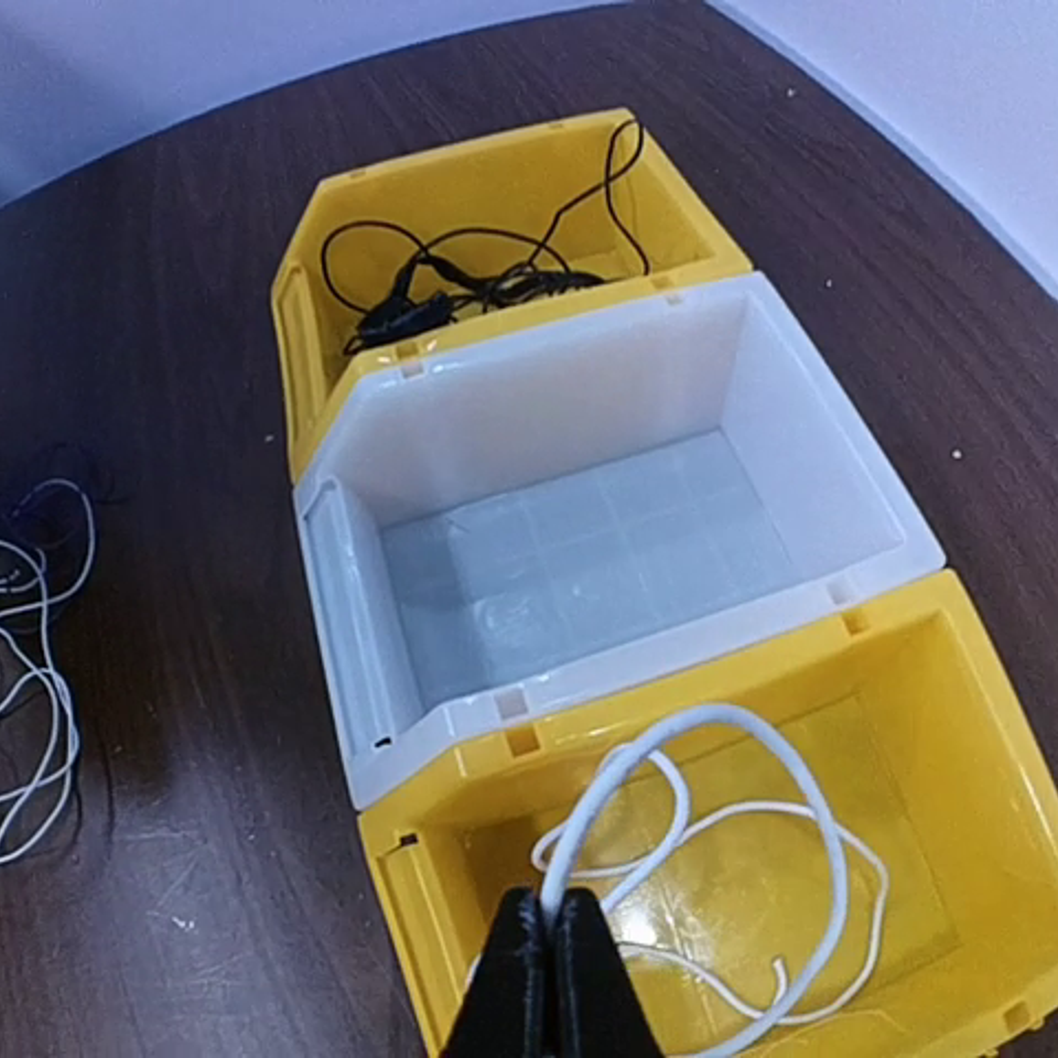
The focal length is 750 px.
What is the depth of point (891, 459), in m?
0.293
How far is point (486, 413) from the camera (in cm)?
24.9
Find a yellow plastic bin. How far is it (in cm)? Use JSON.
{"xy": [889, 693], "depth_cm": 21.6}
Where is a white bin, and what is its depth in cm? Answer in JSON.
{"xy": [576, 508], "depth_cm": 28.9}
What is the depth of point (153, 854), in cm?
23.3
